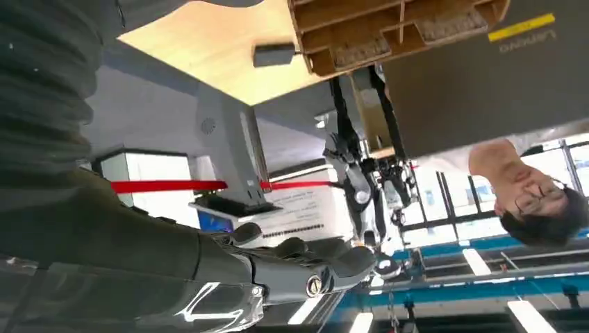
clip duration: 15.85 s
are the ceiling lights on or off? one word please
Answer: on
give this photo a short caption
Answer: upside-down wrist view of a robot workspace
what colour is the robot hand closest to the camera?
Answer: the closest robot hand is black.
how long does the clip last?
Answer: 15.85 s
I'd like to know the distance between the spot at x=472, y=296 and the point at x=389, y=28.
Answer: The distance is about 4.58 m.
